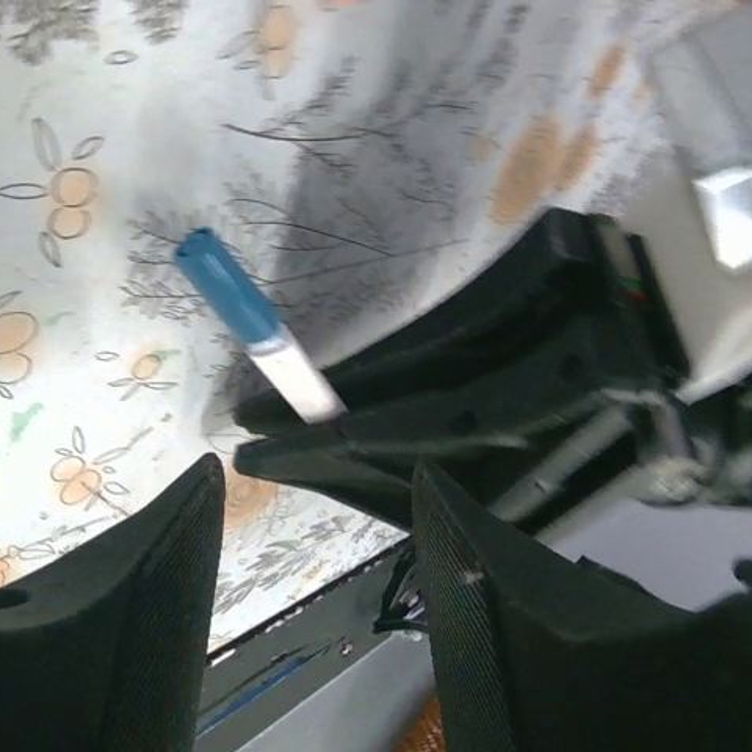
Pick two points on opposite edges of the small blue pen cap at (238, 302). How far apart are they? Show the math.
Real size ≈ 3.2 cm
Edges: (187, 238), (268, 339)
Apparent size = √((268 - 187)² + (339 - 238)²) = 129 px
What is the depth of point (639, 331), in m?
0.162
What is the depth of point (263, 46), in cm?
15.8
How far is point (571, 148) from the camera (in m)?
0.295
